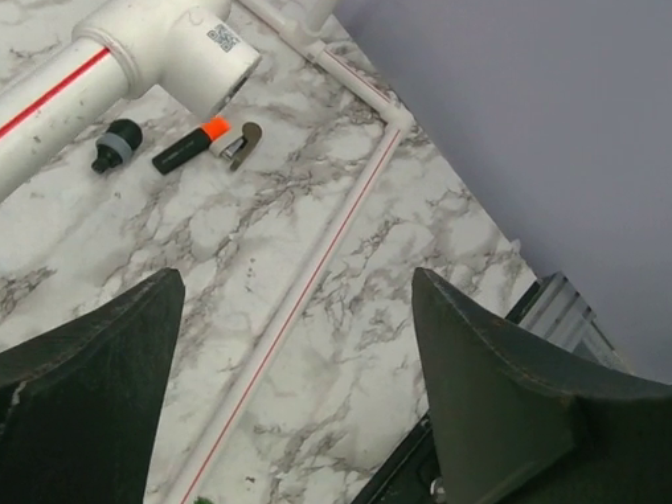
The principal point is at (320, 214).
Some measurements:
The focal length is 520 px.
**Question:** In inches, what is the displacement from the camera's optical center to the white fitting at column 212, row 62? Use the axes x right, y down, z forward.
**Answer:** (-1.6, -2.3, 7.9)

